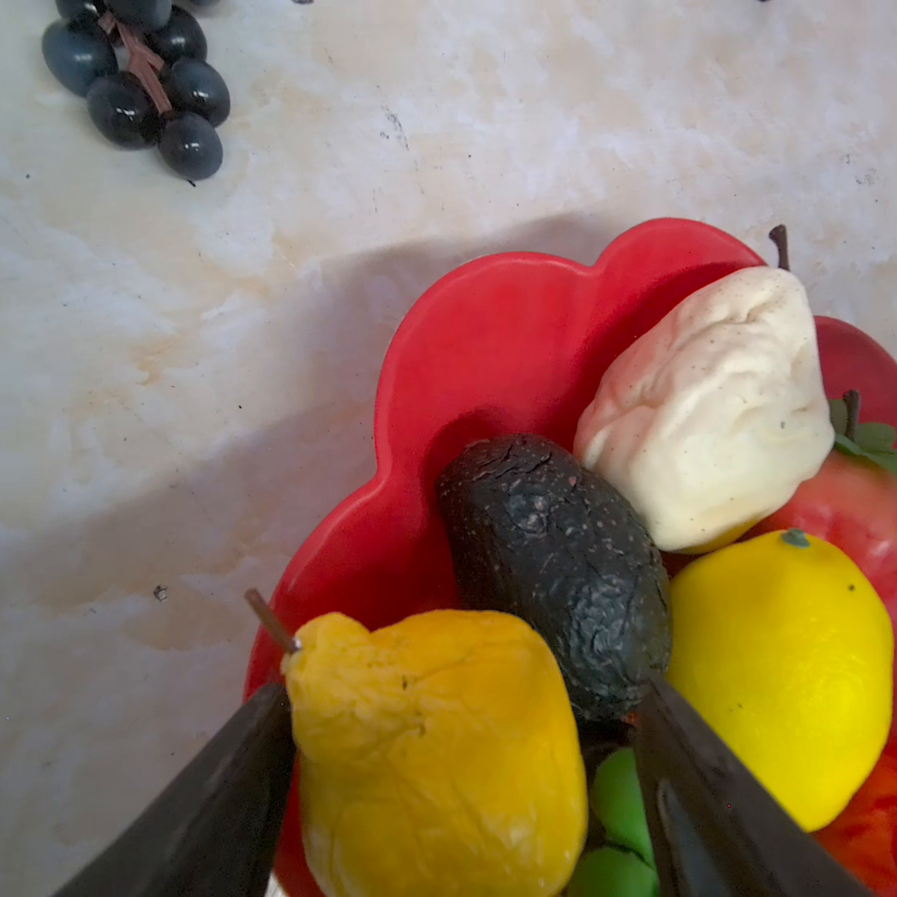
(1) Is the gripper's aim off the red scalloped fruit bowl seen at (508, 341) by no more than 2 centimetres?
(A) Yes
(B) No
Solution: (B)
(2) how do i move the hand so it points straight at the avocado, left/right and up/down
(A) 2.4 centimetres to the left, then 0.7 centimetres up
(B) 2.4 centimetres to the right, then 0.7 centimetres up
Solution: (B)
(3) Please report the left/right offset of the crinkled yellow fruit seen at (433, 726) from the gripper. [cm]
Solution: 0.4 centimetres to the left.
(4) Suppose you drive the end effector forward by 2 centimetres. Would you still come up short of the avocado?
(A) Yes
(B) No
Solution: (A)
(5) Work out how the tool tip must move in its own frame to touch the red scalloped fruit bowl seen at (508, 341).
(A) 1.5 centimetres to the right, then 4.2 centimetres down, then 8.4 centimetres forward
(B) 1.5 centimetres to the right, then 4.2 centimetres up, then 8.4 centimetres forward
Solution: (B)
